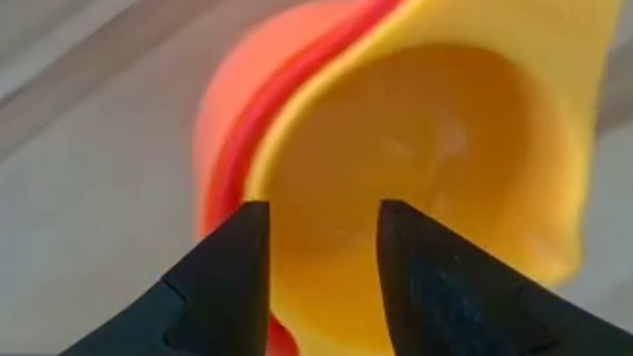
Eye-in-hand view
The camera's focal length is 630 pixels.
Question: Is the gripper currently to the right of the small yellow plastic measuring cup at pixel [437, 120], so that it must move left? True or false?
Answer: false

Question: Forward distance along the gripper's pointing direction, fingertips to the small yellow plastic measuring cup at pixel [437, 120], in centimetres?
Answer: 3.1 centimetres

